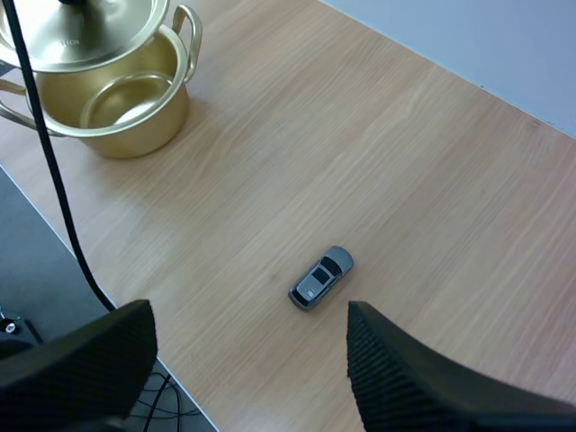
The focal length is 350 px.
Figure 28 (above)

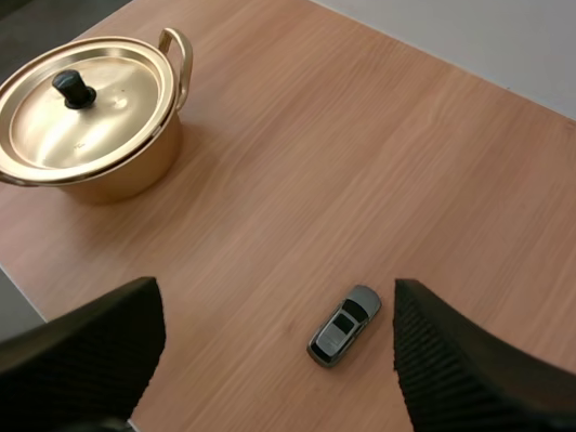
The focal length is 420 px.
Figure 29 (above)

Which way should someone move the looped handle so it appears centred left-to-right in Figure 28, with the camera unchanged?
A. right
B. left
A.
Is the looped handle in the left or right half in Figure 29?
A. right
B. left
B.
